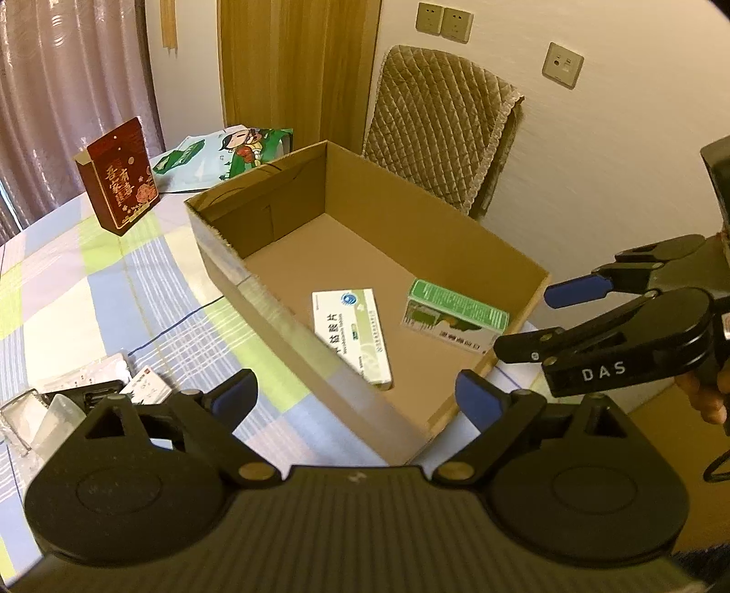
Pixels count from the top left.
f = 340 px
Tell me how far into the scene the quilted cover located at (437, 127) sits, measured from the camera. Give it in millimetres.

Estimated at 801 mm.

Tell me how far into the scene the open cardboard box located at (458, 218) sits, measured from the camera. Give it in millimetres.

Estimated at 351 mm.

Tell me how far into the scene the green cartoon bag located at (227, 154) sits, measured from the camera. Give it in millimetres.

Estimated at 527 mm.

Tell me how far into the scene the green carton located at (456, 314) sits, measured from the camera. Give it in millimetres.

Estimated at 349 mm.

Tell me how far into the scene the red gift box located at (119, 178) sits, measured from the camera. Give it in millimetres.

Estimated at 411 mm.

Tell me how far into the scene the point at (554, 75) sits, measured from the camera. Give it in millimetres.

Estimated at 555 mm.

